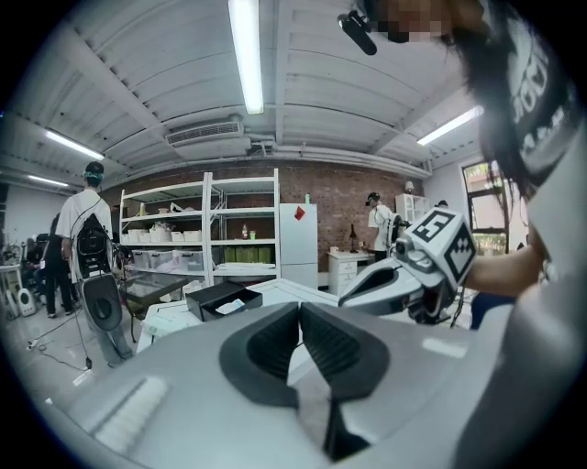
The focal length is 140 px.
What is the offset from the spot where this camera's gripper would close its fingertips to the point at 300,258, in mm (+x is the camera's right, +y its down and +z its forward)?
(39, 305, 1818)

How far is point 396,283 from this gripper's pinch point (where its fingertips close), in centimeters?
11.9

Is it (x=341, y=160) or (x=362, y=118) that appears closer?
(x=362, y=118)

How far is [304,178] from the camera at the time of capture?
8.423ft

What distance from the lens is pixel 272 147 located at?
2103 millimetres

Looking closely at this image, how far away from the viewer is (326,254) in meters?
2.62

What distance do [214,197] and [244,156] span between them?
3.138 ft

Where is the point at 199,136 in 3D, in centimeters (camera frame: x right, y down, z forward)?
(-149.7, -150.1, 159.7)

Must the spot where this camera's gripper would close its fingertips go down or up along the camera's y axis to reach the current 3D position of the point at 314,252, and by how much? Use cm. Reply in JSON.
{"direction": "down", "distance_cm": 21.8}

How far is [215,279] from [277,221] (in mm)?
1464

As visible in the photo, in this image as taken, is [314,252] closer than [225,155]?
Yes

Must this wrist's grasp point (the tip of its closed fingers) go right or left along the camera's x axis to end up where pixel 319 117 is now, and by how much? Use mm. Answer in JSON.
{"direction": "right", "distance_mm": 351}

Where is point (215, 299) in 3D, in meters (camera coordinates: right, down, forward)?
(-0.333, 0.270, 0.489)

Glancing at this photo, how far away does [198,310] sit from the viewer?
0.42m

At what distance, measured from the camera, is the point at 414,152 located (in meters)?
2.41

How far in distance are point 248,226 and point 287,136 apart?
1.85 meters

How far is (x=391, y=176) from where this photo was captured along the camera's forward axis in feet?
9.34

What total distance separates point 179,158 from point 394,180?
16.165ft

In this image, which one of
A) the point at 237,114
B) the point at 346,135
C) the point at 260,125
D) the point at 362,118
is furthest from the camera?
the point at 346,135

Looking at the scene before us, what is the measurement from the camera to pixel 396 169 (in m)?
2.60

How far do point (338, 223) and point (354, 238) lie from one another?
0.45 m

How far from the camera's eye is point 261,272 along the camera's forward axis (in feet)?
5.96

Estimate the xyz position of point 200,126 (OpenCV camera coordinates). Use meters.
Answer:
(-1.436, -1.591, 1.498)

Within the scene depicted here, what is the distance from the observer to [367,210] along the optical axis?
274.2cm

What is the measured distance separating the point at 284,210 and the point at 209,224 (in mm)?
1082

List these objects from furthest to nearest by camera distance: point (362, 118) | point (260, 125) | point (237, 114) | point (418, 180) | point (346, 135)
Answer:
point (418, 180) > point (346, 135) > point (260, 125) > point (362, 118) > point (237, 114)

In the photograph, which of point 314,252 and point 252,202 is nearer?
point 314,252
